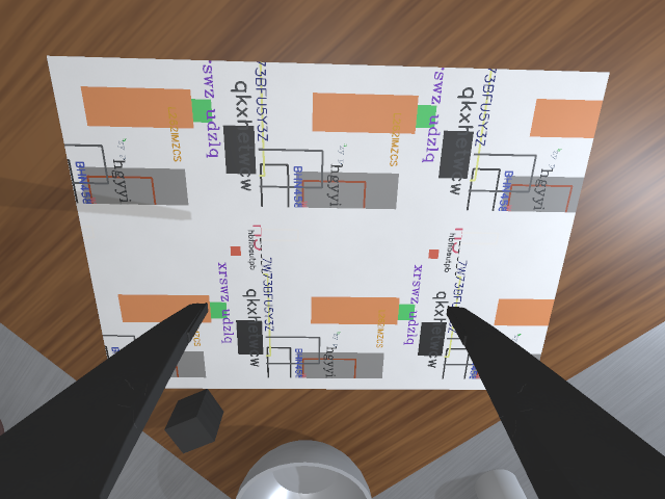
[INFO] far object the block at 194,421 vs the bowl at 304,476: bowl
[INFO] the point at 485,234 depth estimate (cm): 25.1
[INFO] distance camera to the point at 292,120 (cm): 22.4
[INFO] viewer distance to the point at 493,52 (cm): 21.5
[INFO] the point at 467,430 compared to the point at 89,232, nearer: point at 89,232
